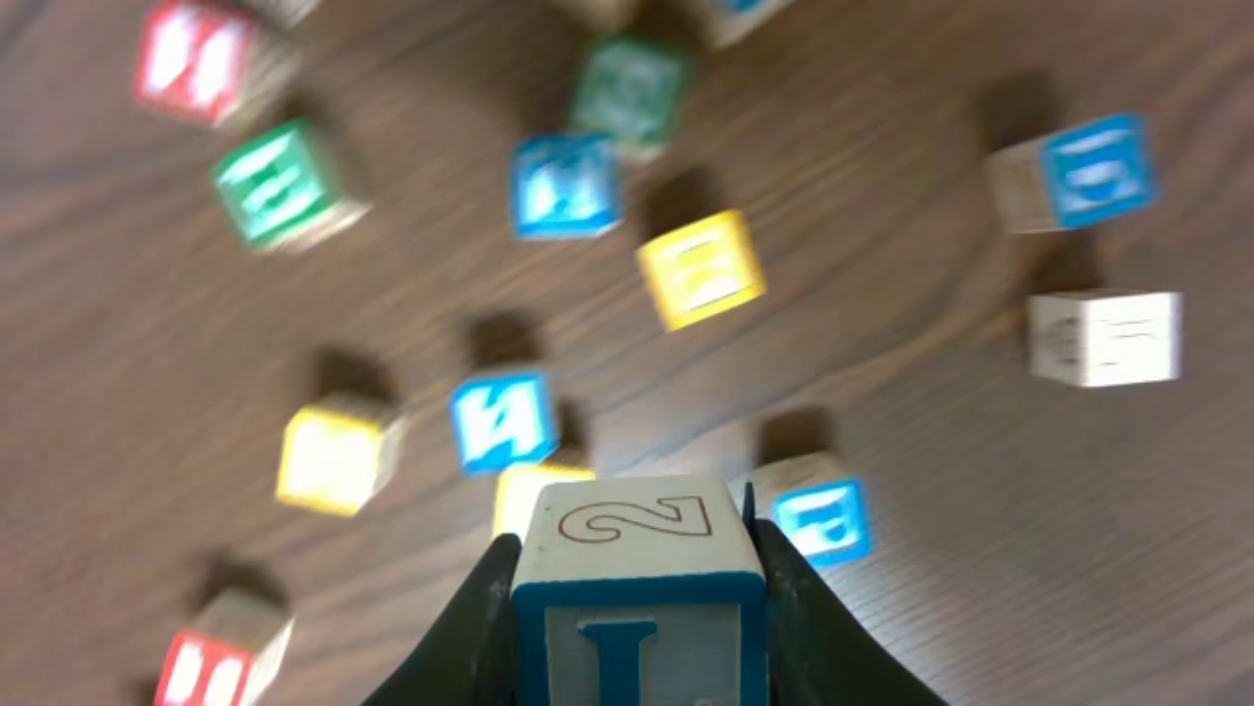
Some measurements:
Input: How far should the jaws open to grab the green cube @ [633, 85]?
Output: 32 mm
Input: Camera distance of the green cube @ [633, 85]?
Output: 200 mm
